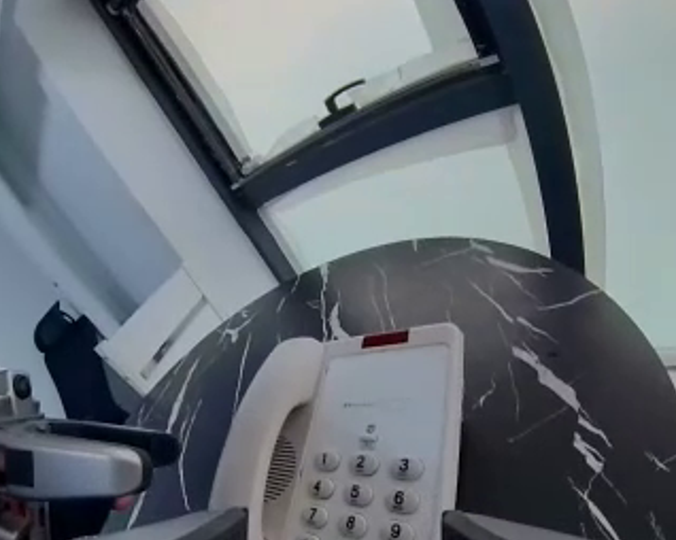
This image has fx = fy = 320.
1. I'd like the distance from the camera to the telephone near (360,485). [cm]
15.5
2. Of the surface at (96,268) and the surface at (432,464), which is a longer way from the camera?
surface at (96,268)
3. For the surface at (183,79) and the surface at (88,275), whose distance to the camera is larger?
surface at (88,275)
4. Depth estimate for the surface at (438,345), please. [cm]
19.7
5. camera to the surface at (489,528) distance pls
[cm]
5.9
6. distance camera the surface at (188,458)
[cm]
33.9
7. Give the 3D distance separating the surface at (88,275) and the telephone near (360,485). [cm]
158.9
